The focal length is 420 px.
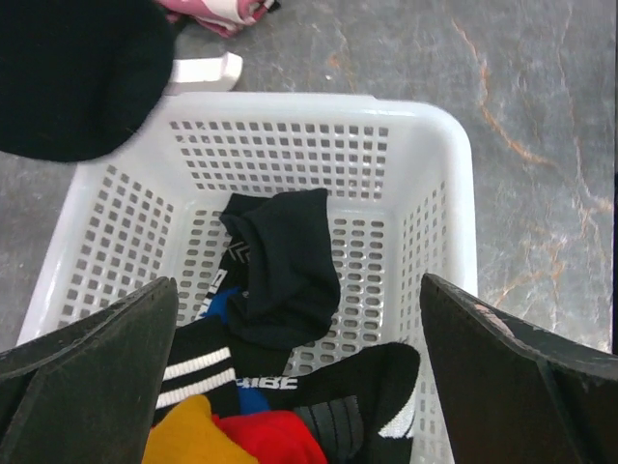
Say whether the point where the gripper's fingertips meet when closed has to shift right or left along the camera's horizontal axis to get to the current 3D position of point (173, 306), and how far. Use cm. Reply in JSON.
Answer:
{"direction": "left", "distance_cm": 4.2}

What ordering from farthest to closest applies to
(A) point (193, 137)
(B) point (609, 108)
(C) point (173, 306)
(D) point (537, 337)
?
1. (B) point (609, 108)
2. (A) point (193, 137)
3. (C) point (173, 306)
4. (D) point (537, 337)

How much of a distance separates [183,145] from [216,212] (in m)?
0.072

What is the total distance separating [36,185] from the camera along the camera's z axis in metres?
0.415

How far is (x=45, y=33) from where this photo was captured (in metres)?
0.147

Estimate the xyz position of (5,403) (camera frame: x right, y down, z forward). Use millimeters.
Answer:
(-46, 26, 61)

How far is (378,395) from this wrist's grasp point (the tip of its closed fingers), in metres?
0.135

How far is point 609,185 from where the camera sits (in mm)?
354

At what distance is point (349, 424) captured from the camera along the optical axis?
10.18 inches

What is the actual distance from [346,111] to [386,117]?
27 millimetres

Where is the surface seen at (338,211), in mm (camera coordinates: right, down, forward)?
(25, -18, 364)

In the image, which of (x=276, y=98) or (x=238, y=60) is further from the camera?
(x=238, y=60)

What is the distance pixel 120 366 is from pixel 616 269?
369 mm

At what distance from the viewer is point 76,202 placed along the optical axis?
27.9 centimetres

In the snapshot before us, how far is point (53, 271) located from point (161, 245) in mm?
102

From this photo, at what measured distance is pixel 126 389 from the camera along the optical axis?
0.103m

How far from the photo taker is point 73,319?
0.895 feet

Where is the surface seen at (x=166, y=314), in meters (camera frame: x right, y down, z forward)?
(-0.046, 0.027, 0.133)

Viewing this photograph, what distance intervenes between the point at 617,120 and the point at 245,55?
1.197 ft

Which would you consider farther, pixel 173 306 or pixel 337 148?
pixel 337 148

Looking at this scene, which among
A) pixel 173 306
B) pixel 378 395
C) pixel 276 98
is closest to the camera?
pixel 173 306

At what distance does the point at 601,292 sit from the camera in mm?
325

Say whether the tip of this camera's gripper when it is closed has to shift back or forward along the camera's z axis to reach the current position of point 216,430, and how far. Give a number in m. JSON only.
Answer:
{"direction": "forward", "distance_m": 0.048}

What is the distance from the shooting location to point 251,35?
45.5cm

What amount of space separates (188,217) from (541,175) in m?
0.313

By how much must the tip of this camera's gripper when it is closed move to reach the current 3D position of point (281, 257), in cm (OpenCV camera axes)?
(-1.6, -0.1, 15.3)

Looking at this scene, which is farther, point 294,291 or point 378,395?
point 294,291
